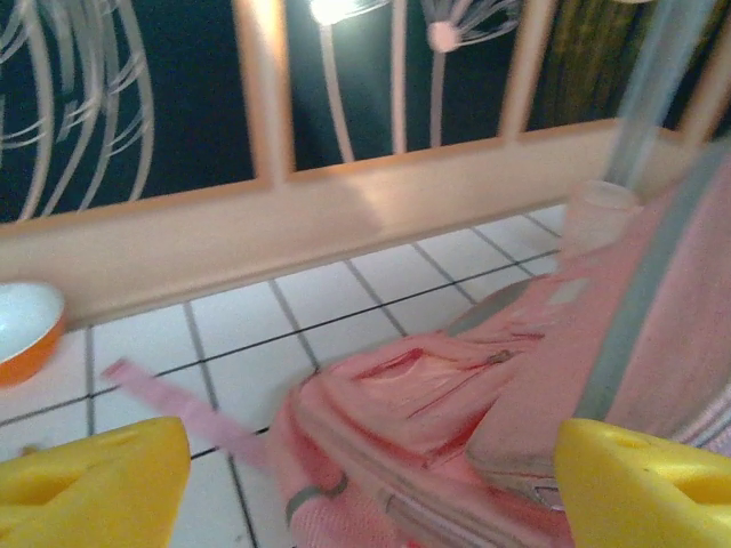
Prompt: Guess how far the spot at pixel (103,33) is from the lens. Reply in plain English.
Response: Close to 0.380 m.

Prompt: How far apart are the spot at pixel (377,383) and the spot at pixel (241,429) in real space, point to point? Reply in plain English.
Response: That's roughly 0.122 m.

Prompt: For this photo, is the spot at pixel (377,383) or the spot at pixel (323,518) closer to the camera? Reply in plain English.
Response: It's the spot at pixel (323,518).

Prompt: So which is further, the spot at pixel (404,63) or the spot at pixel (241,429)? Reply in plain English.
Response: The spot at pixel (404,63) is farther.

Prompt: What's the length of the vector from the spot at pixel (103,33) to the spot at pixel (323,518)? Reply in plain English.
Response: About 0.423 m.

Prompt: In this picture, how far from the camera is the spot at pixel (368,207)? Reply in plain English.
Response: About 0.602 m.

Prompt: How far back from the lens is the spot at pixel (583,79)? Reply in plain English.
Response: The depth is 0.651 m.

